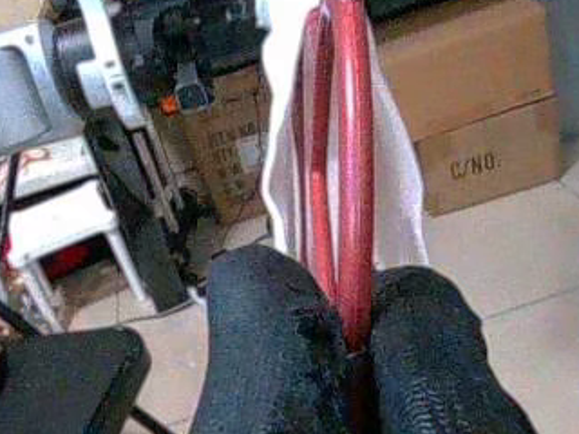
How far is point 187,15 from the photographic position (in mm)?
370

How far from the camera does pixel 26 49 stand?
0.37 m

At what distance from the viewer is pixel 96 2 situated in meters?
0.35

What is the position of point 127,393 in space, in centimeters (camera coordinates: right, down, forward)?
(-21.0, 22.9, 94.6)

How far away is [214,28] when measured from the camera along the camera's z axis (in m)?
0.38

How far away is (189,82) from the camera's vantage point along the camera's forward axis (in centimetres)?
37.2

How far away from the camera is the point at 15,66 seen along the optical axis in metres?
0.36

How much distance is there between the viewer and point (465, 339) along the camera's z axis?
77 millimetres

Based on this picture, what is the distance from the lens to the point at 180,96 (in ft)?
1.24

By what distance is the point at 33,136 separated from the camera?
0.38m
